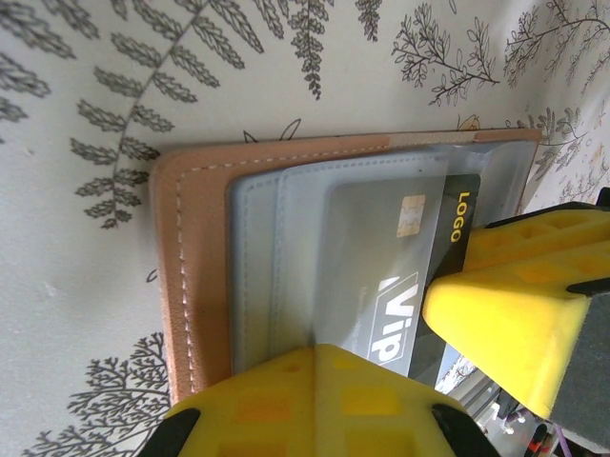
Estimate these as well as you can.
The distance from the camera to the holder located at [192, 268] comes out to 3 inches.
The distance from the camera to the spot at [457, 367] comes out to 8 inches.
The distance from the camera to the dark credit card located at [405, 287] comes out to 4 inches.
